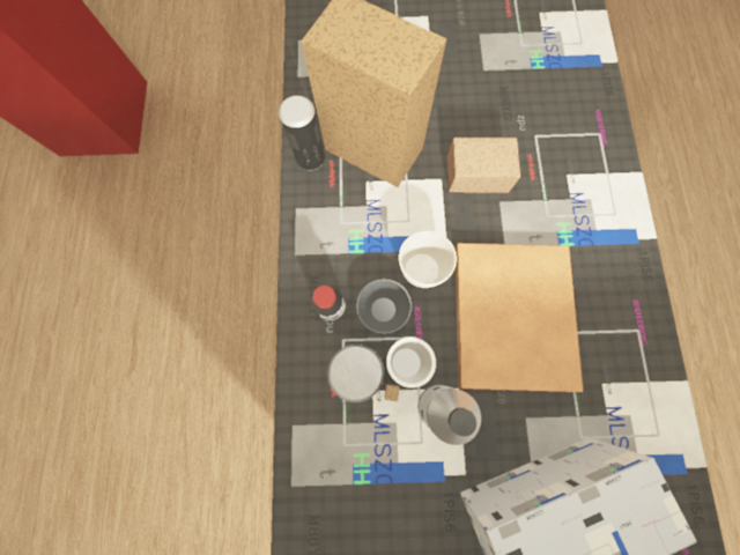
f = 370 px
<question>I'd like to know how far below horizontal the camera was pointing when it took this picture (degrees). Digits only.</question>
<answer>77</answer>
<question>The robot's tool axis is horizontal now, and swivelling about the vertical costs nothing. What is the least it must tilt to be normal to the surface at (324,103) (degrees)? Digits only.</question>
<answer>0</answer>
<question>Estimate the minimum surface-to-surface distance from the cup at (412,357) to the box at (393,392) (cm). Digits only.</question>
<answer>0.5</answer>
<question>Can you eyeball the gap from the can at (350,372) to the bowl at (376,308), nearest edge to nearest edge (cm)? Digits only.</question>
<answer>2.6</answer>
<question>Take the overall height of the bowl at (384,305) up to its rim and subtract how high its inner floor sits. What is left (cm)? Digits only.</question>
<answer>3.9</answer>
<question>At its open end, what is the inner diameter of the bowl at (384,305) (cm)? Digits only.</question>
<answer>8.2</answer>
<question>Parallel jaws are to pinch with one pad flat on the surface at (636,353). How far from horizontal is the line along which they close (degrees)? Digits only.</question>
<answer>90</answer>
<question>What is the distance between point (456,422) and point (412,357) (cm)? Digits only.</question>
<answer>17.9</answer>
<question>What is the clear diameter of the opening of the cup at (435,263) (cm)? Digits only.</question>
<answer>8.1</answer>
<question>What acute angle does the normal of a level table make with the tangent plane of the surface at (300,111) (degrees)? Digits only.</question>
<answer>90</answer>
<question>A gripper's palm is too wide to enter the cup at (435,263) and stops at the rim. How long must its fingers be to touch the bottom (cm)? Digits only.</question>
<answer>7.1</answer>
